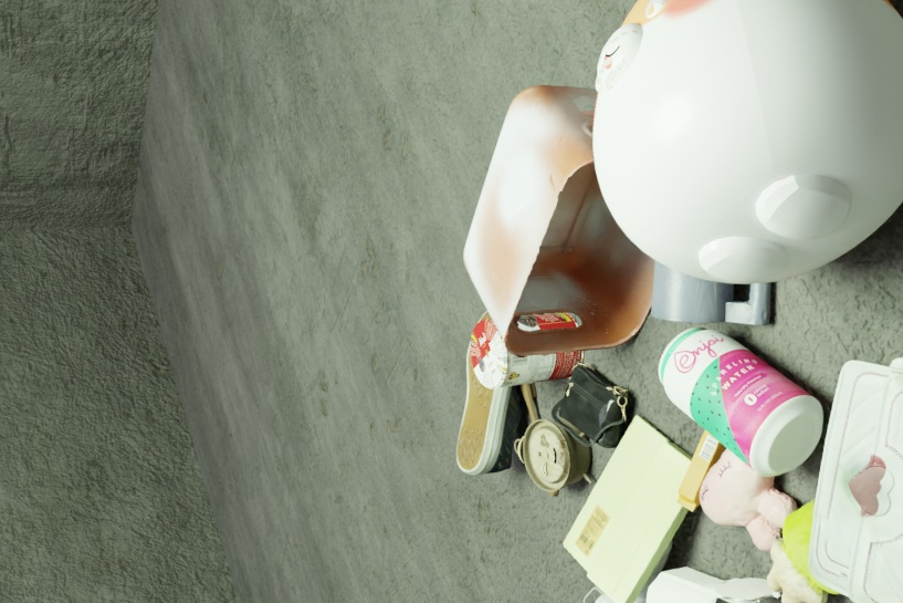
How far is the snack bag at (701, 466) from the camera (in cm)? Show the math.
Opposite edges: (714, 437), (683, 507)
True size: about 8.1 cm
Size in pixels = sqrt((714 - 683)^2 + (507 - 437)^2) = 77 px
Focal length: about 1010 px
Distance from the camera = focal length * true size / size in pixels = 1010 * 8.1 / 77 = 106.2 cm
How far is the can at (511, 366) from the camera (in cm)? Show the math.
Opposite edges: (471, 336), (570, 375)
True size: about 13.5 cm
Size in pixels = sqrt((570 - 471)^2 + (375 - 336)^2) = 106 px
Distance from the camera = focal length * true size / size in pixels = 1010 * 13.5 / 106 = 128.6 cm
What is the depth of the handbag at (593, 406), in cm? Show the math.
Opposite edges: (565, 390), (628, 424)
True size: about 8.7 cm
Size in pixels = sqrt((628 - 565)^2 + (424 - 390)^2) = 72 px
Distance from the camera = focal length * true size / size in pixels = 1010 * 8.7 / 72 = 122.0 cm
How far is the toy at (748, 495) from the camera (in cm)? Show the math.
Opposite edges: (705, 476), (783, 525)
True size: about 9.3 cm
Size in pixels = sqrt((783 - 705)^2 + (525 - 476)^2) = 92 px
Distance from the camera = focal length * true size / size in pixels = 1010 * 9.3 / 92 = 102.1 cm
